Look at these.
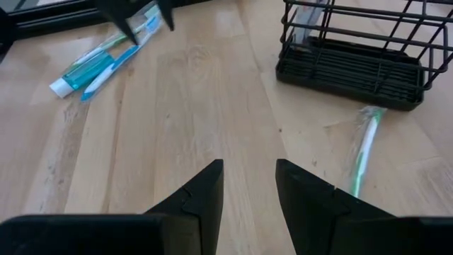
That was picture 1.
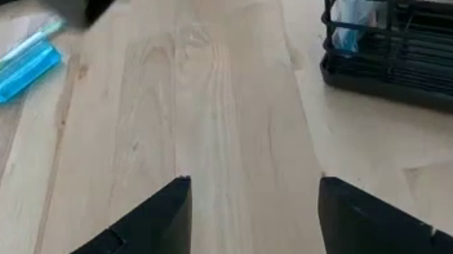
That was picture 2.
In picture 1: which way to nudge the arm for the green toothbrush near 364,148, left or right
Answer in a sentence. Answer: To grasp the green toothbrush near 364,148, the jaws have to slide right.
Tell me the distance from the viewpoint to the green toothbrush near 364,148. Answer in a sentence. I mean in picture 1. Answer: The camera is separated from the green toothbrush near 364,148 by 8.7 inches.
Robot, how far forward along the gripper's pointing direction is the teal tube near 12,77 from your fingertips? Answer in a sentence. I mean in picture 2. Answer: The approach depth from the fingertips to the teal tube near 12,77 is about 10.3 inches.
